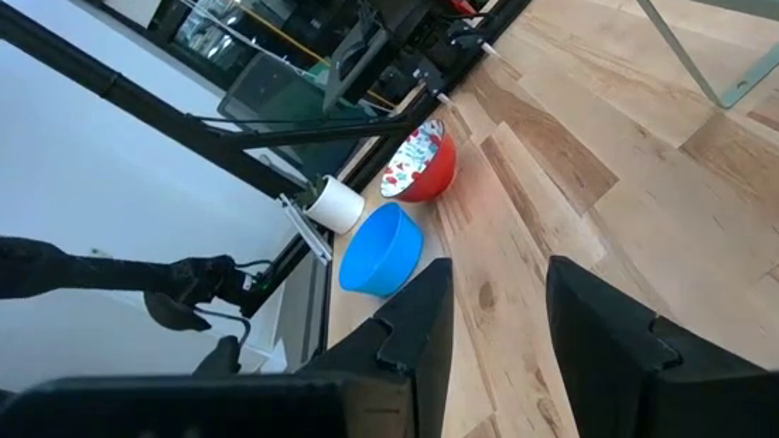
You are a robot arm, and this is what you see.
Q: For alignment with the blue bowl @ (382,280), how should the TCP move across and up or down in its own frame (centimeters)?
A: left by 9.8, down by 21.8
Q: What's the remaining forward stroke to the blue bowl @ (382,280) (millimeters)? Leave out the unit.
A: 363
